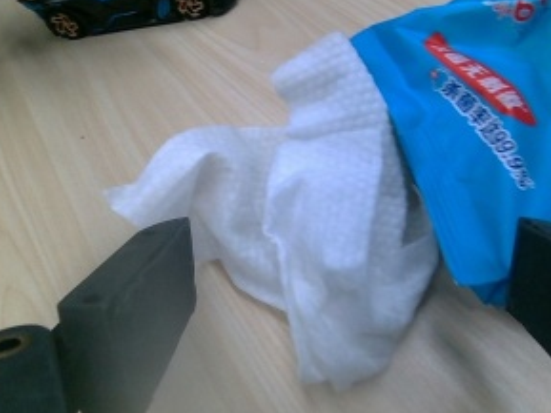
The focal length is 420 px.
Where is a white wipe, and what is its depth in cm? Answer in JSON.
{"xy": [330, 244], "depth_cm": 12.1}
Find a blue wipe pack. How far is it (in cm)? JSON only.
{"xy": [521, 109], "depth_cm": 12.2}
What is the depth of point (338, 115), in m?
0.140
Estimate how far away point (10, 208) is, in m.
0.209
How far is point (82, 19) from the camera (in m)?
0.273
